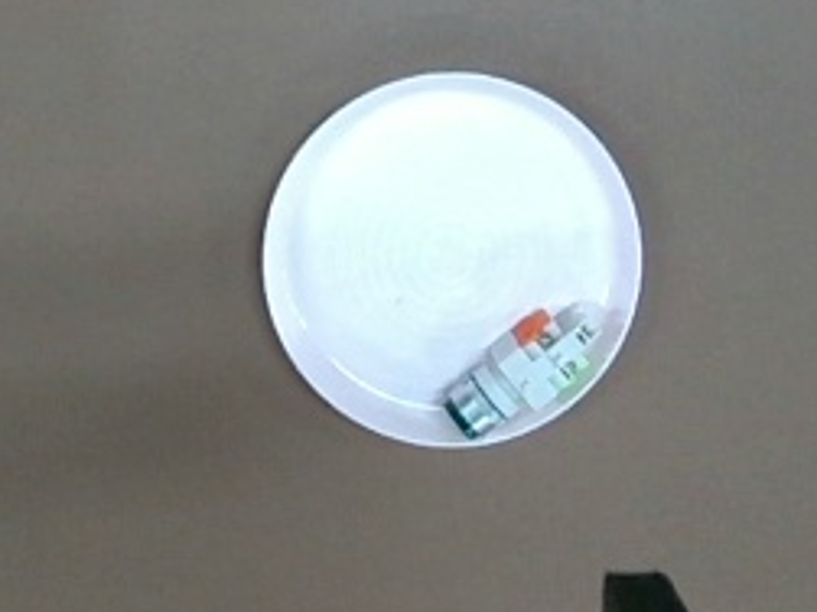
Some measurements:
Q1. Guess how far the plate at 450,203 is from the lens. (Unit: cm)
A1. Close to 62.2 cm.

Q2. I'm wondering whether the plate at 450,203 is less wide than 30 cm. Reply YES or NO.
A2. YES

